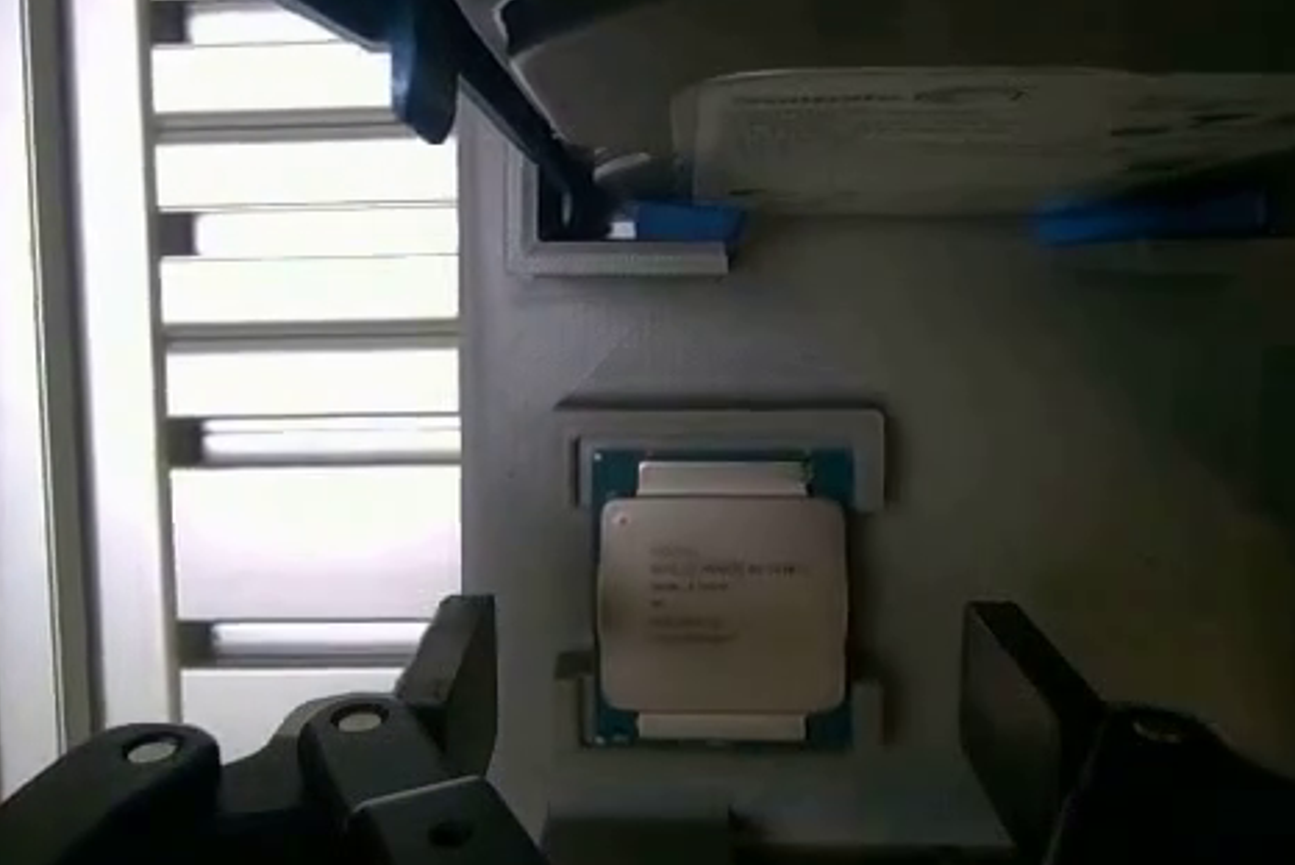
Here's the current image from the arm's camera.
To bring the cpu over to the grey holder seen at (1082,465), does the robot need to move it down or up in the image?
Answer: up
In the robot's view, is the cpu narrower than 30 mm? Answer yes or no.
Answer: No
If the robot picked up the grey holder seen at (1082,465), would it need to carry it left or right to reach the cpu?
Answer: left
